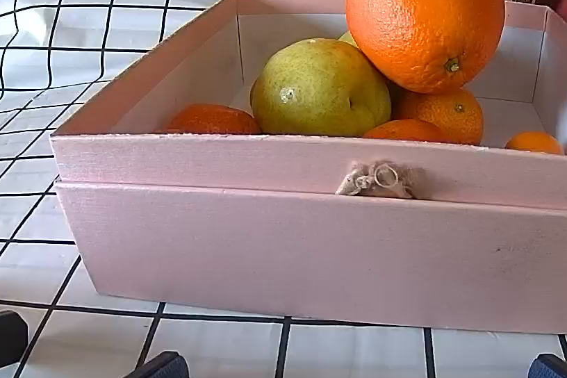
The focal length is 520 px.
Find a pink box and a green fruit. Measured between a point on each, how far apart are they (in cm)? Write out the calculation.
Pink box: pixel (504, 240), depth ~ 14.5 cm
Green fruit: pixel (318, 87), depth ~ 20.6 cm
Gap in the image plane ~ 8.5 cm
Depth gap = 20.6 - 14.5 = 6.1 cm
Straight-line distance = sqrt(gap in the image plane**2 + depth gap**2) = sqrt(8.5**2 + 6.1**2) = 10.5 cm
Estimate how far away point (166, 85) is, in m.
0.215
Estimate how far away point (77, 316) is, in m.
0.172
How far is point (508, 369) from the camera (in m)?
0.157
